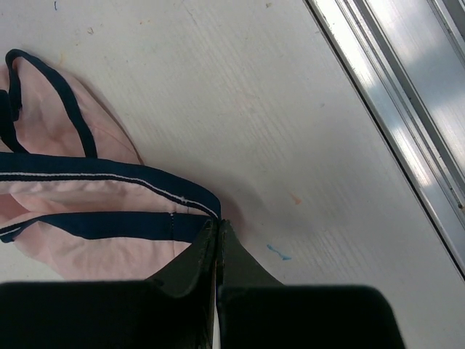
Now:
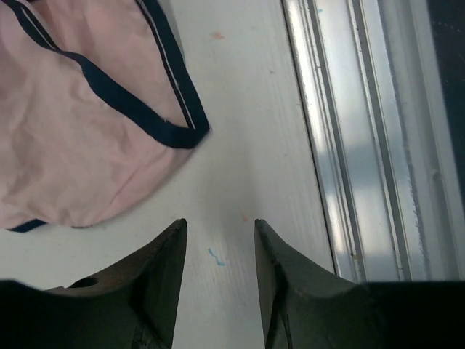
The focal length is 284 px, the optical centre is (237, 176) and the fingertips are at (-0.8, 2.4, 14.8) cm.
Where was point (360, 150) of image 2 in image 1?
[430, 57]
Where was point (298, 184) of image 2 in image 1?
[351, 136]
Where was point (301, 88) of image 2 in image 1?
[313, 7]
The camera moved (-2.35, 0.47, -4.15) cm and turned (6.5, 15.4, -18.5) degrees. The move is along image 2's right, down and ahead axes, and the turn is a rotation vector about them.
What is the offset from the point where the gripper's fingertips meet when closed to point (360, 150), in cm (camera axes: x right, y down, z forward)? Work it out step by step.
Same point in image 1: (430, 57)
Lens distortion: small, but the parallax is too slight for a reliable depth
Estimated depth: about 19.1 cm
Right of the camera = (x - centre x) * depth / focal length = (360 - 237) * 19.1 / 284 = 8.3 cm
Down from the camera = (y - centre y) * depth / focal length = (150 - 176) * 19.1 / 284 = -1.7 cm
Offset = (right, down, depth) - fingertips = (8.3, -1.7, 19.1) - (-0.8, 2.4, 14.8) = (9.1, -4.1, 4.3) cm
Between the fingers? no
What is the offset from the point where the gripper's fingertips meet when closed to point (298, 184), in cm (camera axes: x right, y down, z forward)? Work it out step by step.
Same point in image 1: (351, 136)
Lens distortion: small
Corrected for the turn = (351, 136) rotated by (-6.5, -15.4, 18.5) degrees = (271, 193)
Parallax in x = 271 - 298 = -27 px
Pixels from centre = 271 - 237 = 34 px
Depth = (focal length * move right - pixels from centre * move ahead) / parallax = (284 * (-2.35) - 34 * (-4.15)) / (-27) = (-667.4 - (-141.1)) / (-27) = -526.3 / (-27) = 19.5 cm
Right of the camera = (x - centre x) * depth / focal length = (298 - 237) * 19.5 / 284 = 4.2 cm
Down from the camera = (y - centre y) * depth / focal length = (184 - 176) * 19.5 / 284 = 0.5 cm
Offset = (right, down, depth) - fingertips = (4.2, 0.5, 19.5) - (-0.8, 2.4, 14.8) = (5.0, -1.9, 4.7) cm
Between the fingers? no
